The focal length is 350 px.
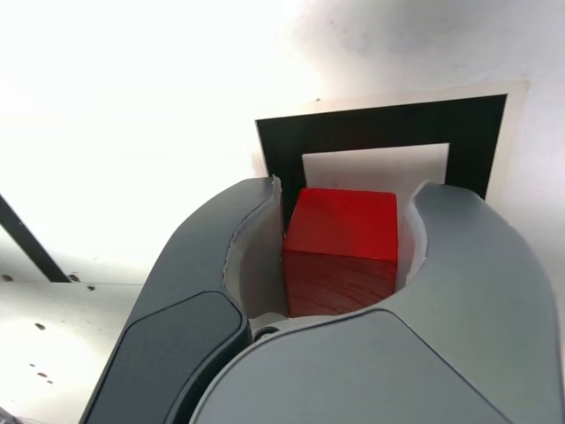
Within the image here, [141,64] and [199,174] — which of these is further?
[199,174]

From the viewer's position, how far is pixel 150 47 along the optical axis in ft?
0.45

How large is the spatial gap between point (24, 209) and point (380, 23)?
22.6 centimetres

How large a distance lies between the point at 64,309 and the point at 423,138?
0.30 metres

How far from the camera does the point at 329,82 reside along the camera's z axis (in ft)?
0.44

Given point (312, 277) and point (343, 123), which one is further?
point (343, 123)

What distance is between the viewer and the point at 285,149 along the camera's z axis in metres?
0.16

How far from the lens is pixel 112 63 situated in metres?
0.14

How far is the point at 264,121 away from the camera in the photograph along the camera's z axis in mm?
149

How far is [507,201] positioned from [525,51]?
64 mm

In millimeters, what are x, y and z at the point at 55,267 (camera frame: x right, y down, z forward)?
(-162, 39, 246)

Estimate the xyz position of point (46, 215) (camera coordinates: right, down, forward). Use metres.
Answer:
(-0.146, 0.002, 0.213)

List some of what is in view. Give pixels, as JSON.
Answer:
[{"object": "red block", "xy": [342, 231]}]

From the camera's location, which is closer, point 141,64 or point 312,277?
point 312,277

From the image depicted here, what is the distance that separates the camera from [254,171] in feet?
0.55

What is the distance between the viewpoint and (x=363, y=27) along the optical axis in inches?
4.74

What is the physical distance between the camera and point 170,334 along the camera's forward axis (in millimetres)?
67
